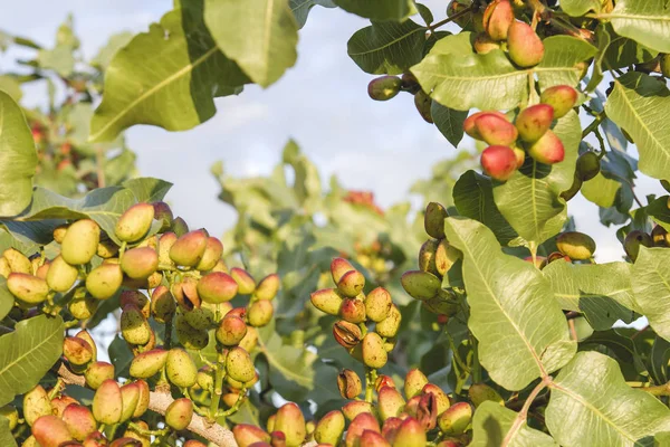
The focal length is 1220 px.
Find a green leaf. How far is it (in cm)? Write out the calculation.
Location: (494, 73)
Endpoints: (420, 79), (594, 53)
Apparent span = √((594 - 420)² + (79 - 53)²) = 176 px
Actual span ≈ 10.0 cm
Distance from the camera = focal length · actual span / apparent span = 1220 · 10.0 / 176 = 69.3 cm
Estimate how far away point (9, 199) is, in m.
0.723
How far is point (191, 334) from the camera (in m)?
0.776
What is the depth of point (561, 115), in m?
0.680
